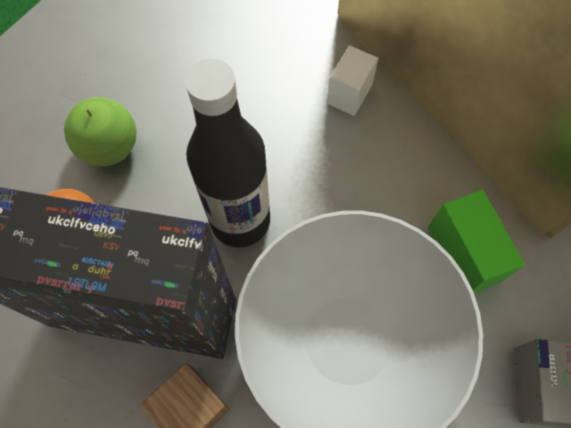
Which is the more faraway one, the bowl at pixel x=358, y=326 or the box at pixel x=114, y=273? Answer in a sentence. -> The bowl lies farther out.
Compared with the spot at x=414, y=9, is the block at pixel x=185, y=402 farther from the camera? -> no
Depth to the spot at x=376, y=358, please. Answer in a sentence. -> The spot at x=376, y=358 sits about 496 millimetres away.
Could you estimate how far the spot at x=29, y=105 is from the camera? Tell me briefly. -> 599 millimetres or so.
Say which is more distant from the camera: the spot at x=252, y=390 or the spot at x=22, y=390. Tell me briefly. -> The spot at x=22, y=390, by depth.
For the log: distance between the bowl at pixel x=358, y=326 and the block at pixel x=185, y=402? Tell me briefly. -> Somewhere around 166 millimetres.
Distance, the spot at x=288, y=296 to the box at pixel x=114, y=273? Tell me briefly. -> About 213 millimetres.
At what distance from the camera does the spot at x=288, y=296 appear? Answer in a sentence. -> The camera is 502 millimetres from the spot at x=288, y=296.
